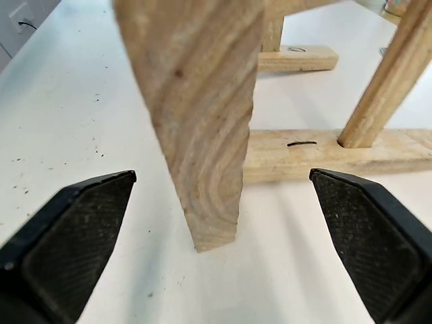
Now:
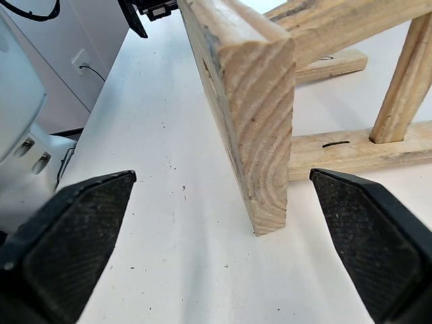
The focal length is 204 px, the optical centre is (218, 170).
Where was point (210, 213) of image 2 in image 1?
[142, 220]
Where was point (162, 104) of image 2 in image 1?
[101, 71]
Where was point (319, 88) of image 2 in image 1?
[287, 81]
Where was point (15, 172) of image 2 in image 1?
out of view
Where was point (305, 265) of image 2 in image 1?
[255, 295]
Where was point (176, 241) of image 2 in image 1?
hidden
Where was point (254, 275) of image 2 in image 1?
[190, 309]
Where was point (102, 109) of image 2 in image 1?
[19, 67]
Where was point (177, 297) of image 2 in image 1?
out of view
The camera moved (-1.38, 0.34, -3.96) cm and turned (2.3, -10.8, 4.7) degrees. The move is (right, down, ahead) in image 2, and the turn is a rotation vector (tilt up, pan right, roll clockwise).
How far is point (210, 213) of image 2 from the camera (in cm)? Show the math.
Same point in image 1: (142, 220)
Lens distortion: small
With the camera's turn undone = (142, 220) rotated by (-2.3, 10.8, -4.7) degrees = (187, 230)
Parallax in x = 187 - 210 = -23 px
Pixels from centre = 187 - 218 = -31 px
Depth = (focal length × move right - pixels from centre × move ahead) / parallax = (204 × (-1.38) - (-31) × (-3.96)) / (-23) = (-281.52 - 122.76) / (-23) = -404.28 / (-23) = 17.6 cm
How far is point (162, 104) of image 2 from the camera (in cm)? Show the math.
Same point in image 1: (101, 71)
Lens distortion: small
With the camera's turn undone = (101, 71) rotated by (-2.3, 10.8, -4.7) degrees = (143, 96)
Parallax in x = 143 - 162 = -19 px
Pixels from centre = 143 - 218 = -75 px
Depth = (focal length × move right - pixels from centre × move ahead) / parallax = (204 × (-1.38) - (-75) × (-3.96)) / (-19) = (-281.52 - 297) / (-19) = -578.52 / (-19) = 30.4 cm
